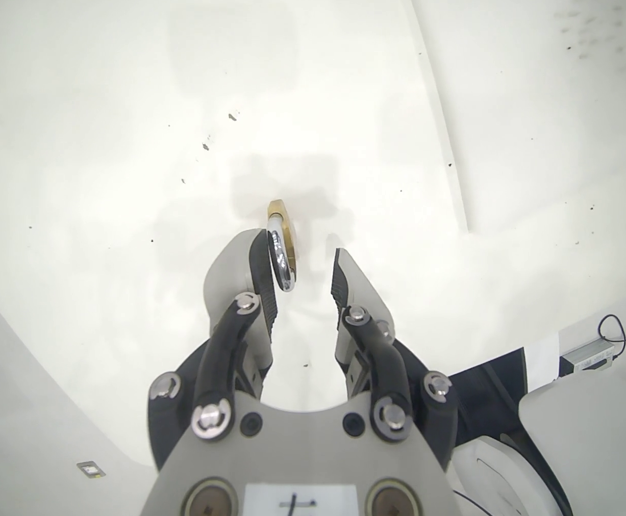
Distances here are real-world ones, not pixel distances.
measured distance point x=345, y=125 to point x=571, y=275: 23.6cm
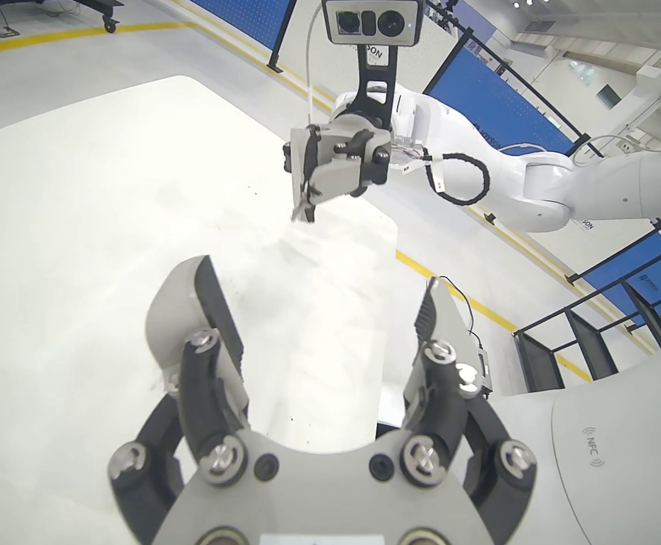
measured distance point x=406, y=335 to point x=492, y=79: 262.9cm
